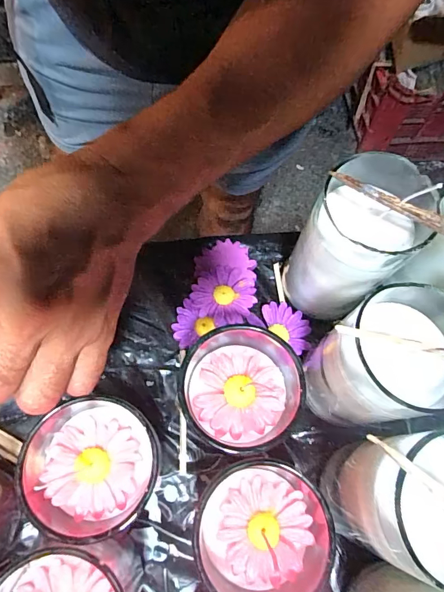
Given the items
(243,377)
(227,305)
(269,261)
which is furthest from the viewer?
(269,261)

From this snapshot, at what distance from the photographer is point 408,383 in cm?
24.4

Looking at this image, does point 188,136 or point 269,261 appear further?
point 269,261

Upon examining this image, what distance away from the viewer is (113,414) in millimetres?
243

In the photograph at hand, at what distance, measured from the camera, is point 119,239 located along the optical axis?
221 millimetres

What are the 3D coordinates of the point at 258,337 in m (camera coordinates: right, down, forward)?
(0.025, 0.028, 0.273)

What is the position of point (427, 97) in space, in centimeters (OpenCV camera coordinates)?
(53.1, -51.3, 105.8)

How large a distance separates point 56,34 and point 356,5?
1.140ft

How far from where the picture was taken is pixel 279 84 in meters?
0.242

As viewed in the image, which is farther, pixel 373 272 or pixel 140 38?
pixel 140 38

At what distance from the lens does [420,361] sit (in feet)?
0.794

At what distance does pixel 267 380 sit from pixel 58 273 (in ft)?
0.450

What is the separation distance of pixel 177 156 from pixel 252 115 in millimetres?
52

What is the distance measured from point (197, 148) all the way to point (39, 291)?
0.386 feet

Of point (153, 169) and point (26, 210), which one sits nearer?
point (26, 210)

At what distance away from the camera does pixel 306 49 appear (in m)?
0.241

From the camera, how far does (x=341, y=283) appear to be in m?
0.268

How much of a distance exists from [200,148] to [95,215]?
0.073 m

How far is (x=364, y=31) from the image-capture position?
0.801 feet

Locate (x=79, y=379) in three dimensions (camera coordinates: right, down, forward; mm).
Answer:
(-78, 45, 223)

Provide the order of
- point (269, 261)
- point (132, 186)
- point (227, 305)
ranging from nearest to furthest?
point (132, 186), point (227, 305), point (269, 261)

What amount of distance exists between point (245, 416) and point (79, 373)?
9.9cm

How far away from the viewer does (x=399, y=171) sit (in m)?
0.241
